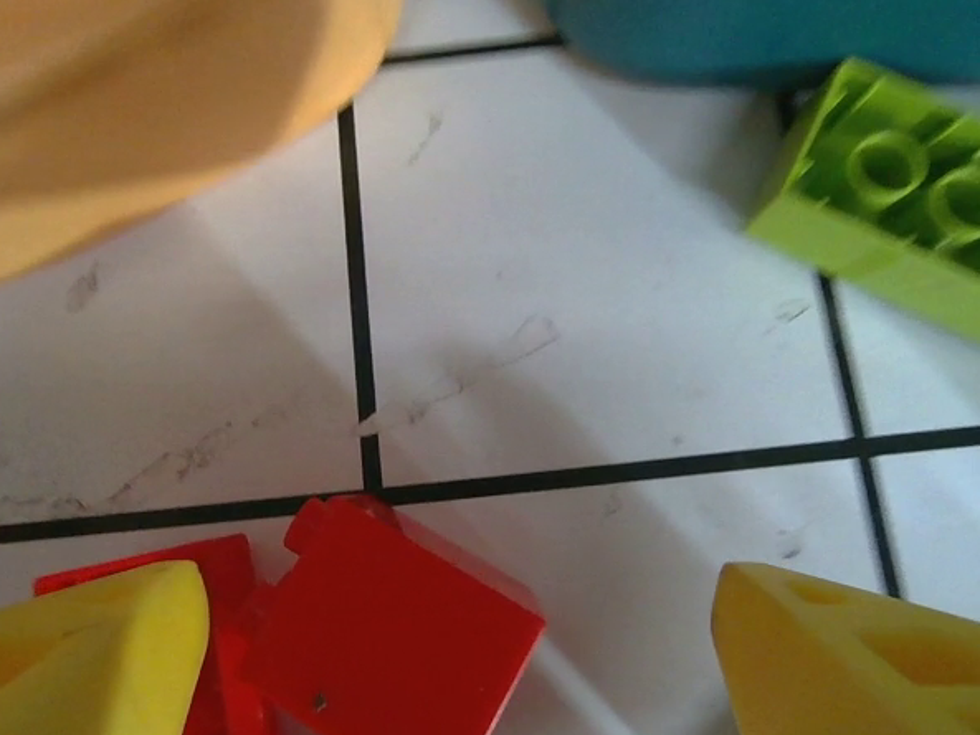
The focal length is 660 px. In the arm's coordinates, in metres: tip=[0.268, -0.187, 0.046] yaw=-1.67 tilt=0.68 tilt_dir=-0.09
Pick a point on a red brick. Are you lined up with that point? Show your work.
Red brick: at (394, 626)
Where the gripper would land if lowered vertically: (458, 589)
Offset right in the image ≈ -0.009 m
Offset up in the image ≈ -0.006 m
Image right, in the arm's axes = (cos(yaw), sin(yaw)) = (cos(-1.67), sin(-1.67)) = (-0.099, -0.995)
Image up, in the arm's axes = (-sin(yaw), cos(yaw)) = (0.995, -0.099)
Move = offset right × image right + offset up × image up = -0.009 × (-0.099, -0.995) + (-0.006) × (0.995, -0.099) = (-0.005, 0.010) m
New position = tip + move = (0.268, -0.187) + (-0.005, 0.010) = (0.263, -0.177) m
Length of the move = √((-0.005)² + 0.010²) = 0.011 m
Lined up (within 0.02 m)? 0.011 < 0.02, so yes
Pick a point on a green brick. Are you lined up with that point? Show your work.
Green brick: at (881, 189)
Where the gripper would land if lowered vertically: (458, 589)
Offset right in the image ≈ 0.080 m
Offset up in the image ≈ 0.070 m
Image right, in the arm's axes = (cos(yaw), sin(yaw)) = (cos(-1.67), sin(-1.67)) = (-0.099, -0.995)
Image up, in the arm's axes = (-sin(yaw), cos(yaw)) = (0.995, -0.099)
Move = offset right × image right + offset up × image up = 0.080 × (-0.099, -0.995) + 0.070 × (0.995, -0.099) = (0.062, -0.087) m
New position = tip + move = (0.268, -0.187) + (0.062, -0.087) = (0.330, -0.274) m
Length of the move = √(0.062² + (-0.087)²) = 0.107 m
Lined up (within 0.02 m)? 0.107 ≥ 0.02, so no
